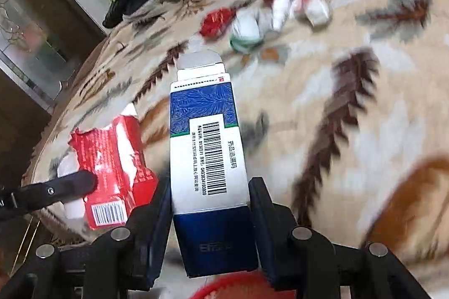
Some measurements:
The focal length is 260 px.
**Question:** To put the small red-and-white packet located at x=112, y=152 at the image centre by sliding the object itself, should it move left or right?
**Answer:** right

**Question:** With the camera turning rightward, would whatever is at the centre of the current view leave the shot later or earlier than the small red-and-white packet located at x=112, y=152?
**Answer:** later

